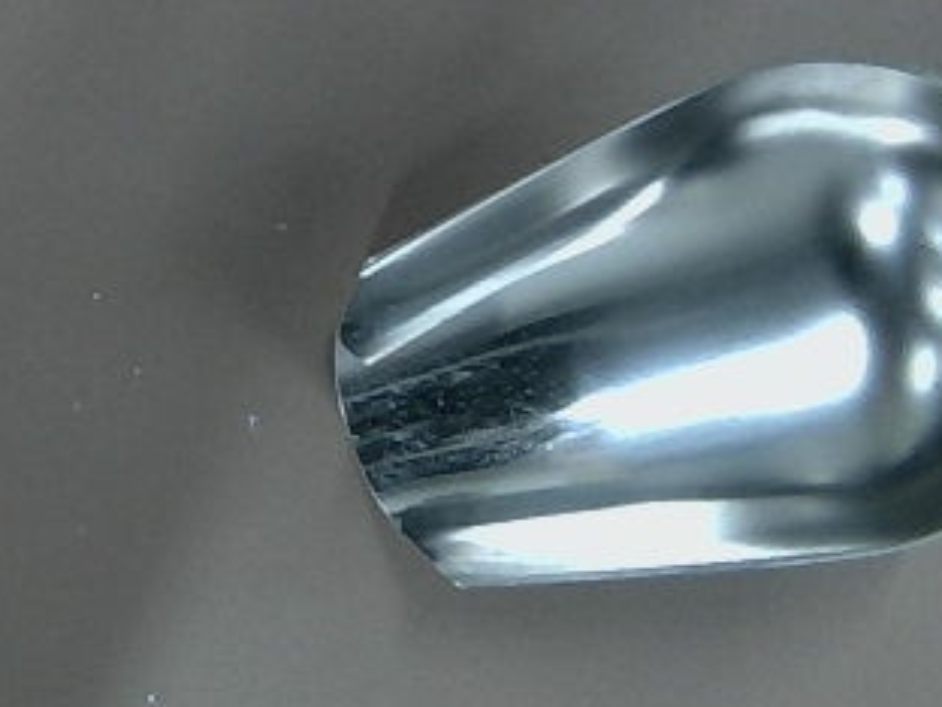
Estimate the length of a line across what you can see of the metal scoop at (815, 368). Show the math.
Actual size ~ 9.7 cm
Edge pixels: (790, 68), (831, 559)
Size in the image = sqrt((831 - 790)**2 + (559 - 68)**2) = 493 px
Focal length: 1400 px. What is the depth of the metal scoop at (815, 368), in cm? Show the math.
Depth = focal length * actual size / size in the image = 1400 * 9.7 / 493 = 27.5 cm
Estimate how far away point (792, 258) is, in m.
0.28
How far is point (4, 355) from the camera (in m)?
0.30
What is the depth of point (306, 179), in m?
0.30
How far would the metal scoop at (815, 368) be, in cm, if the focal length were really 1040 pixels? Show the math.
Depth = focal length * actual size / size in the image = 1040 * 9.7 / 493 = 20.5 cm
